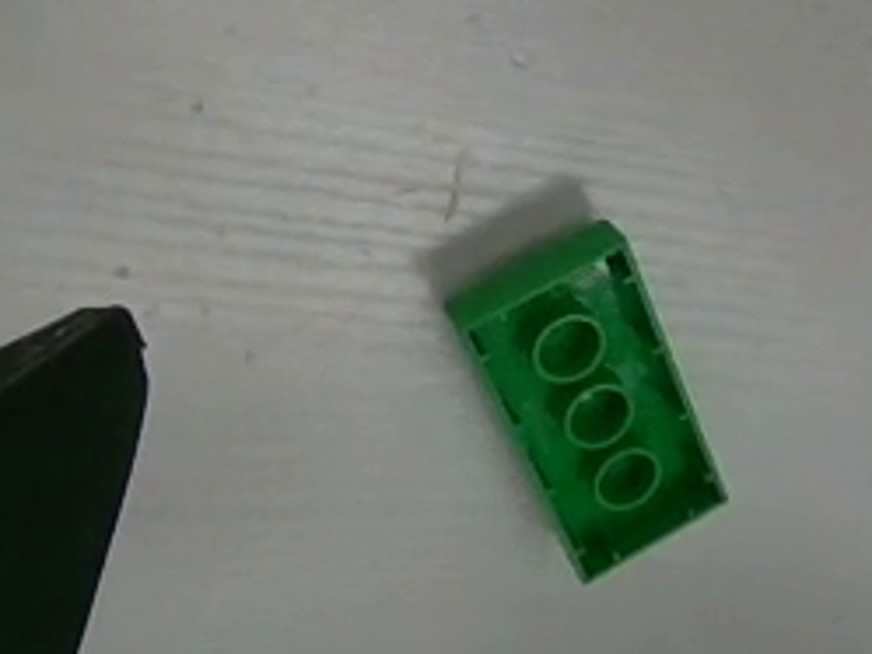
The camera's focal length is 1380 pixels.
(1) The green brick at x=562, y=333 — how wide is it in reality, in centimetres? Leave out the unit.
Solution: 3.2
